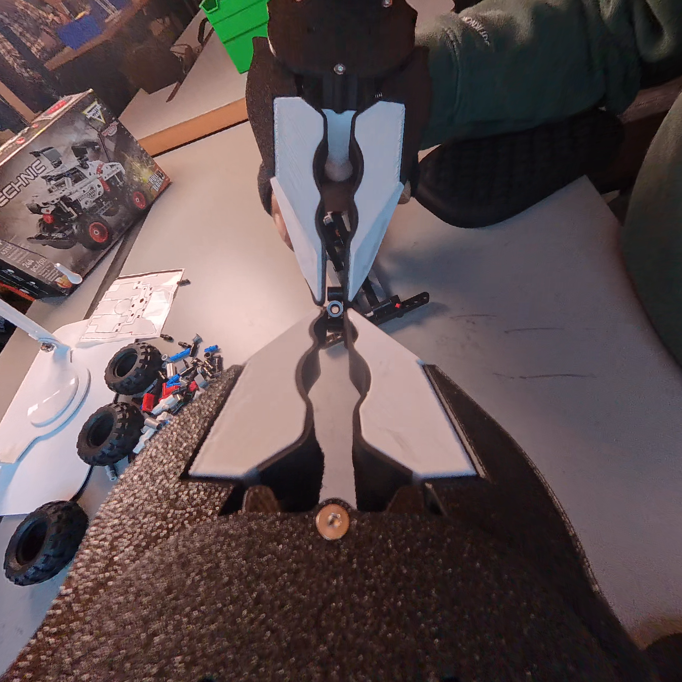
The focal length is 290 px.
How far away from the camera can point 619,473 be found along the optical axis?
6.35 inches

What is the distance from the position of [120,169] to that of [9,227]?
16.8 centimetres

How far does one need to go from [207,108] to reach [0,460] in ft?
2.056

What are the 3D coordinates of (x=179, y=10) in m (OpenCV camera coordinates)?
(-1.680, -3.444, 2.978)

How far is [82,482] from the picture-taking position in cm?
26.4

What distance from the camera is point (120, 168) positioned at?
17.78 inches

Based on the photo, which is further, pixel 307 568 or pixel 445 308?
pixel 445 308

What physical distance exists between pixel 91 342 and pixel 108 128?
332mm

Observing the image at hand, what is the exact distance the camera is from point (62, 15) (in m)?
2.050

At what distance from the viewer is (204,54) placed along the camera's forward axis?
756mm

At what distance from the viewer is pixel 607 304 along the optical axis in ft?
0.672

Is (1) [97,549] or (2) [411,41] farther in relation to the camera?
(2) [411,41]

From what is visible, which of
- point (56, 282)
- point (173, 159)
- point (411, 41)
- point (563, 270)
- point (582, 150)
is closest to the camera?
point (411, 41)

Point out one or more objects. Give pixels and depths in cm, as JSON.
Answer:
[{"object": "white sticker sheet", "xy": [136, 306], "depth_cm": 36.6}, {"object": "black beam assembly", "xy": [398, 302], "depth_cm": 24.0}, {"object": "green bin", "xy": [239, 33], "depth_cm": 53.1}, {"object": "grey round bush", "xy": [334, 308], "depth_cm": 13.8}, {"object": "toy truck box", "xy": [70, 191], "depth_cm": 40.8}, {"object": "grey table", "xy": [480, 295], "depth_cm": 23.8}]

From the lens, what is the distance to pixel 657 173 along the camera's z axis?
0.183 metres

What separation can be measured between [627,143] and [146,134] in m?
0.778

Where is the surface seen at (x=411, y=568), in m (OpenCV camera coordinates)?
(0.011, 0.037, 0.046)

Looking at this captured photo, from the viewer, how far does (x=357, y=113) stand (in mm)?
142
